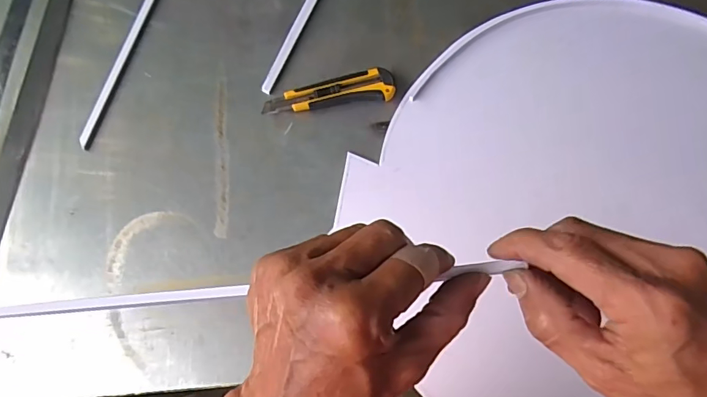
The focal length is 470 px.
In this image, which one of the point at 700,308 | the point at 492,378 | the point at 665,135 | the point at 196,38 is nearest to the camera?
the point at 700,308

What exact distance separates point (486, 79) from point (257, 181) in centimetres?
30.9

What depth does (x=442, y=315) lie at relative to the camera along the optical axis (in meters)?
0.233

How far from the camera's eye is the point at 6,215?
57.4 centimetres

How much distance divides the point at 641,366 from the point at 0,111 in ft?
2.326

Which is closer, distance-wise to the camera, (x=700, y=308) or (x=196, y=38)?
(x=700, y=308)

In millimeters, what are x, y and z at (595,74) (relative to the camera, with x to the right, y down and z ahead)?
(296, -152, 575)

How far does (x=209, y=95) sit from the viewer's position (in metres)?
0.595

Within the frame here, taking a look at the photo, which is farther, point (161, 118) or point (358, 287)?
point (161, 118)

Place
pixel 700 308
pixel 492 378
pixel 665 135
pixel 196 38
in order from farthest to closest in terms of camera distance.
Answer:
pixel 196 38 → pixel 665 135 → pixel 492 378 → pixel 700 308

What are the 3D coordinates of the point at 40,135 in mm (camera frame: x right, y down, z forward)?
(-396, -80, 595)

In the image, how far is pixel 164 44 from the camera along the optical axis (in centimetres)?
61.2

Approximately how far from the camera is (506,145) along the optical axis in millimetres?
583

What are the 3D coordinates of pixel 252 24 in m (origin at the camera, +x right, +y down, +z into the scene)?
(-0.134, -0.230, 0.622)

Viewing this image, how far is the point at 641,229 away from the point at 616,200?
0.045 m

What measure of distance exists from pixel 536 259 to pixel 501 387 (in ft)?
1.070

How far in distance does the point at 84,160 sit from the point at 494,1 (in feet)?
1.856

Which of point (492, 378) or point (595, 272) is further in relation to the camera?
point (492, 378)

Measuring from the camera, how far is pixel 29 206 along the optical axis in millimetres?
579

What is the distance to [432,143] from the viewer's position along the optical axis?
575 mm

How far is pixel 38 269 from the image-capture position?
0.555 meters

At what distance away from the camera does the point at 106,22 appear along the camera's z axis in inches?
25.14

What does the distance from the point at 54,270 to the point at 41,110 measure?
0.208 meters
